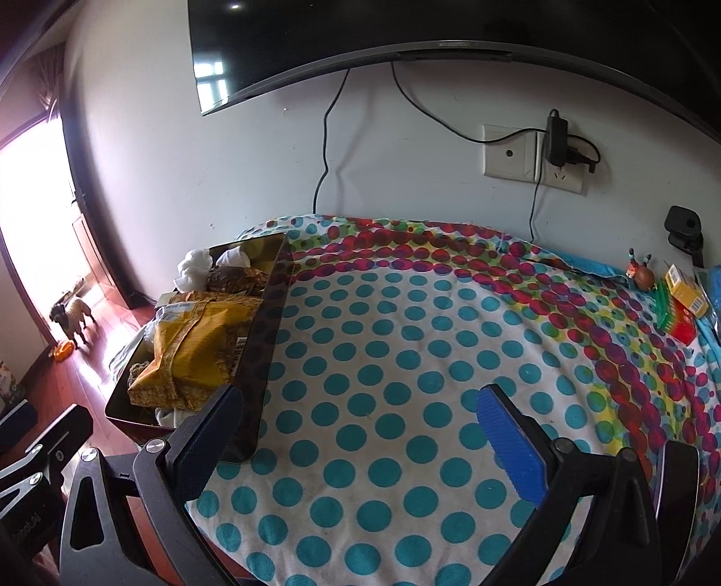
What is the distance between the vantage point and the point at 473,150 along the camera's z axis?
0.36m

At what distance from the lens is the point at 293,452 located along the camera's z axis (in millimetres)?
201

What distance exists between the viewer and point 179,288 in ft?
0.92

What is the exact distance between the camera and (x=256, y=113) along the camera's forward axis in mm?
460

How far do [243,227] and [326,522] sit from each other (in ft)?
2.33

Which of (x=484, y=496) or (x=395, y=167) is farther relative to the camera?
(x=395, y=167)

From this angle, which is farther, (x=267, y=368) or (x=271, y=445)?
(x=267, y=368)

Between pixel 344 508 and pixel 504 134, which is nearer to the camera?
pixel 344 508

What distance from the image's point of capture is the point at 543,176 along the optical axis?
0.32 meters

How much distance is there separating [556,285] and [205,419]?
0.42m

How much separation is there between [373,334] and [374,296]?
0.07 meters

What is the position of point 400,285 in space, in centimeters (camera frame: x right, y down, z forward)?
(5.4, -2.9, 36.7)

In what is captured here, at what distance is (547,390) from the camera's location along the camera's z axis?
0.21 m

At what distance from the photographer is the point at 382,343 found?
28.8cm

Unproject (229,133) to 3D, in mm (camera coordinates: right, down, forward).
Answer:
(-311, -414, 515)

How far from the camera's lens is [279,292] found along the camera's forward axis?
347mm

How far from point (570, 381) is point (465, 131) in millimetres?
372
